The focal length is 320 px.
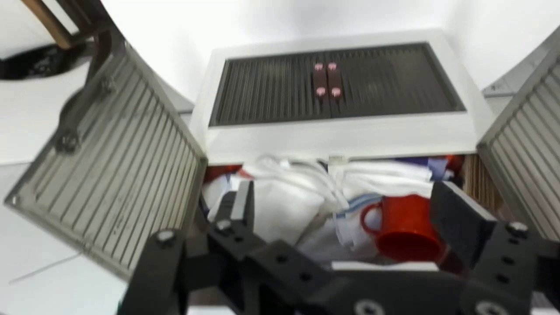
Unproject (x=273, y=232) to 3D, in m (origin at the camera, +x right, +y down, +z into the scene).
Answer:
(-0.013, 0.131, 0.568)

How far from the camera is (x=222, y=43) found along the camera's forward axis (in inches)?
26.37

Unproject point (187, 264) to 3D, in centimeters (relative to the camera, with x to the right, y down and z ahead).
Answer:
(-3.1, 3.5, 10.8)

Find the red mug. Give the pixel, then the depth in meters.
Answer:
(406, 219), 0.450 meters

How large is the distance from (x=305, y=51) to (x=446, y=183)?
0.53m

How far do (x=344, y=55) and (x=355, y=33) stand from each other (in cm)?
6.9

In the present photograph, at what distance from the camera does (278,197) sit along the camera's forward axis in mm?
516

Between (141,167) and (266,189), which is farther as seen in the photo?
(266,189)

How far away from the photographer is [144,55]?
70.3cm

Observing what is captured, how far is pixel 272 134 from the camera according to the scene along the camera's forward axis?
51.4cm

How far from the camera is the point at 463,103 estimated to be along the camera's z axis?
0.49 m

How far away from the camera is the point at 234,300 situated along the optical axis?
4.32 inches

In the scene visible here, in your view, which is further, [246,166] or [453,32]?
[453,32]

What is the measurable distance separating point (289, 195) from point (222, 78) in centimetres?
26.9

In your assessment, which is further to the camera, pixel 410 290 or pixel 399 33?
pixel 399 33

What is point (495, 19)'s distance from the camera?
603 millimetres

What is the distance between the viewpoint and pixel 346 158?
0.48 m

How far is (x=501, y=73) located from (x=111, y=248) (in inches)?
30.72
